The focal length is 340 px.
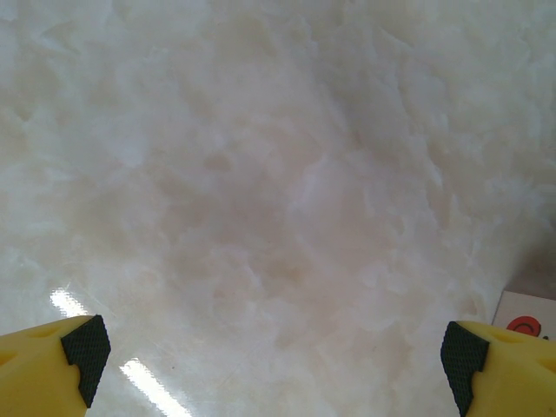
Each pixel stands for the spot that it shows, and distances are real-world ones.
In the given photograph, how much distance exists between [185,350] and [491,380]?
140 millimetres

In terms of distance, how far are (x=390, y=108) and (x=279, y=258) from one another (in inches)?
4.27

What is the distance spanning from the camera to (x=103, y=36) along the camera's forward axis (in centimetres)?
17.3

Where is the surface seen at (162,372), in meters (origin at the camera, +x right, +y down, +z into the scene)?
(-0.055, 0.081, 0.172)

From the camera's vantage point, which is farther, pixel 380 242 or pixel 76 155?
pixel 380 242

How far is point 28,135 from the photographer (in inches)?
6.50

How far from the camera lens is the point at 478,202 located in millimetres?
207

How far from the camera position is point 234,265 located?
180 mm

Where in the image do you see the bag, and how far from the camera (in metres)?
(526, 316), 0.186 metres

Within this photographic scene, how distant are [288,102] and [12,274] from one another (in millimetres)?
163

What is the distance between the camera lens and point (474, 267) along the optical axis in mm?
205

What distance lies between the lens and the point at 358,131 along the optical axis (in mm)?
195

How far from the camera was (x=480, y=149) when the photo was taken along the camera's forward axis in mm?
208

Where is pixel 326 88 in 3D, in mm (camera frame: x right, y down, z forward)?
(30, -69, 192)

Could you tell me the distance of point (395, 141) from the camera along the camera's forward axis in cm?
19.8

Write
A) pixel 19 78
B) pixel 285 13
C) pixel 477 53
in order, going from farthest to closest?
pixel 477 53
pixel 285 13
pixel 19 78

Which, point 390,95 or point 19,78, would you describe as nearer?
point 19,78

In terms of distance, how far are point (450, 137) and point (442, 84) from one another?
0.033 metres
